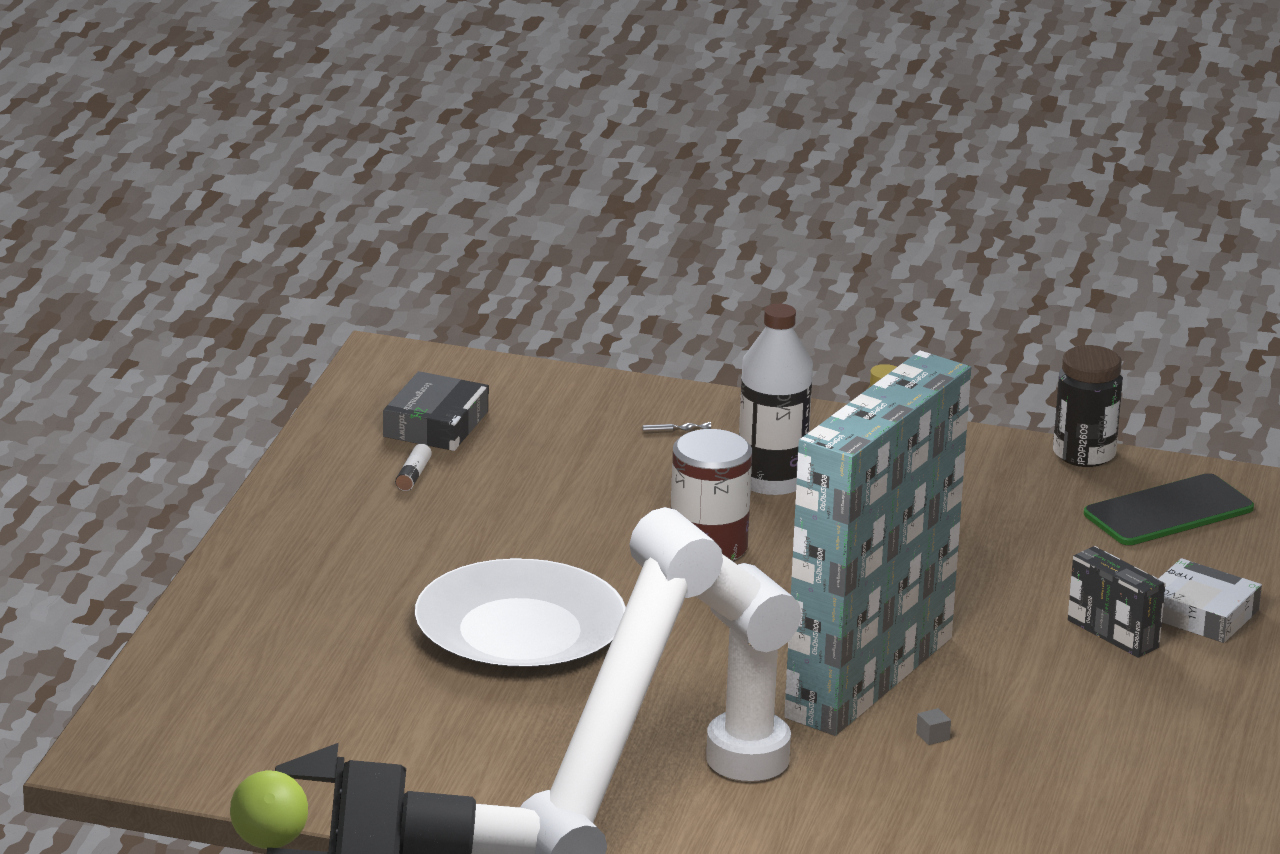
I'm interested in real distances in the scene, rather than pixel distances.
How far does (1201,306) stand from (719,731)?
121.73 inches

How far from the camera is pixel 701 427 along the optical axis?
172.60 inches

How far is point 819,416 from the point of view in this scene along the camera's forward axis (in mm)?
4423

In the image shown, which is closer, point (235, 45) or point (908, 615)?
point (908, 615)

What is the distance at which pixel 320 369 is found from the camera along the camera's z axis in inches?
256.46

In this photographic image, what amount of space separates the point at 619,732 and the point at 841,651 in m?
0.304

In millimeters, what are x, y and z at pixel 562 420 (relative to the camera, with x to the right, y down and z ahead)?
(-77, -6, 4400)

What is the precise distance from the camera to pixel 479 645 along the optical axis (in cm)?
400.5

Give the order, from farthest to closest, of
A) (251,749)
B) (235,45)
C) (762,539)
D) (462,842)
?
(235,45) → (762,539) → (251,749) → (462,842)

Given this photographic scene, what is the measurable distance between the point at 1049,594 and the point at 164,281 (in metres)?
2.879

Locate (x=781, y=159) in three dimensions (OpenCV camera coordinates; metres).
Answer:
(0.230, -0.435, 7.216)

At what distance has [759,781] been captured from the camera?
12.549ft

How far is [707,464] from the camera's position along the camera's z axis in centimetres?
410.1

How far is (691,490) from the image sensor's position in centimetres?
411.6

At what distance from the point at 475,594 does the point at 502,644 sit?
8.4cm

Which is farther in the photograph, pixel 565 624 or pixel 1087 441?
pixel 1087 441

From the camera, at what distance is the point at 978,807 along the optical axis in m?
3.799

